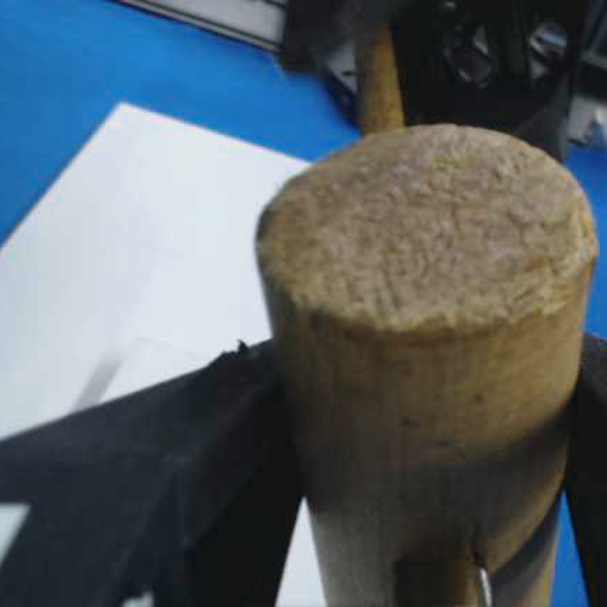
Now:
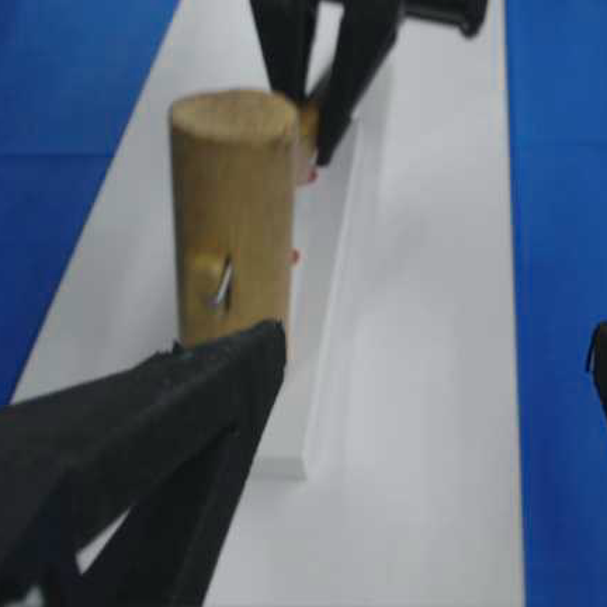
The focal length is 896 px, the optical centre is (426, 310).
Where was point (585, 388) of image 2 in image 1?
out of view
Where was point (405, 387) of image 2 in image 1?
out of view
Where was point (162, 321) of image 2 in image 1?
out of view
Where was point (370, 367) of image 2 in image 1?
out of view
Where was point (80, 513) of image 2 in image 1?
on the gripper
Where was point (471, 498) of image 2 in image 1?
out of view
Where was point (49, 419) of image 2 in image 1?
on the gripper
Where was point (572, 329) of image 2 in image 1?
out of view
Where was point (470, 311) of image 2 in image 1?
out of view
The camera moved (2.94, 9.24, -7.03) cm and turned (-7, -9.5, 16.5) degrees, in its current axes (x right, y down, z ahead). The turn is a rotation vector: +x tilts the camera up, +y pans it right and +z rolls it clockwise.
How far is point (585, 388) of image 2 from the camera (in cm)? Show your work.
Match in image 1: out of view, so can't triangulate
Estimated depth ≈ 38.8 cm
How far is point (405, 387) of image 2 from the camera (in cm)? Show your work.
Match in image 1: out of view, so can't triangulate
Estimated depth ≈ 38.6 cm
